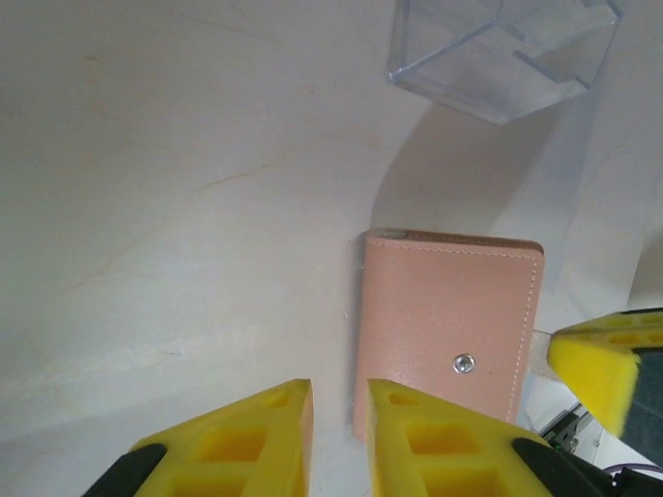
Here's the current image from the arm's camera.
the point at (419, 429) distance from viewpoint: 0.07 meters.
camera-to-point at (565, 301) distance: 0.40 meters.
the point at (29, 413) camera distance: 0.11 meters.
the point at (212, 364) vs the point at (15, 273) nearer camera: The point at (15, 273).
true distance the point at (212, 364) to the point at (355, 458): 0.12 meters.
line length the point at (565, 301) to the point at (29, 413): 0.42 meters.
